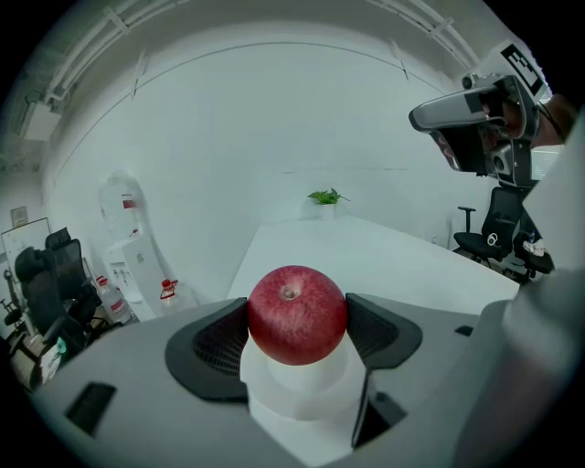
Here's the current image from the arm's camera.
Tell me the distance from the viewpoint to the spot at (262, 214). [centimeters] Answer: The spot at (262, 214) sits about 86.7 centimeters away.
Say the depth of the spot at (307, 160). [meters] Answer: It's roughly 0.807 meters from the lens.
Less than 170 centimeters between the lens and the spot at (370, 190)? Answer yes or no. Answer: yes
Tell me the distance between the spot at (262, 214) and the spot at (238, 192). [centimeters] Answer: ~20.9 centimeters
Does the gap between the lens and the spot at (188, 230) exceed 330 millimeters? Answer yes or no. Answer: yes
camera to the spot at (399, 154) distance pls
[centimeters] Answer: Roughly 85.4 centimeters from the viewpoint.
